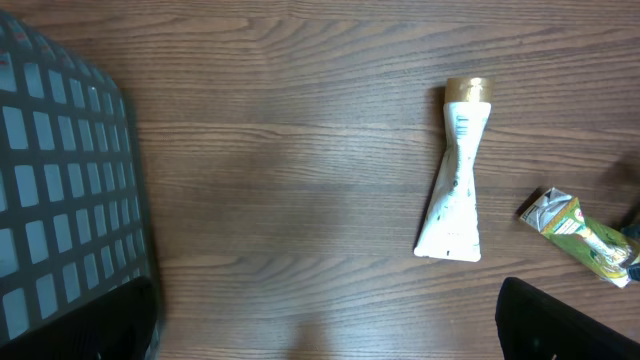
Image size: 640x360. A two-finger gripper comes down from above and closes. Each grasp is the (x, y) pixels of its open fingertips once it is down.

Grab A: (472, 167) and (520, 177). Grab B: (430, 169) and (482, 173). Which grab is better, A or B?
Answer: B

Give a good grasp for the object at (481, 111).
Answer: [[435, 173], [475, 175]]

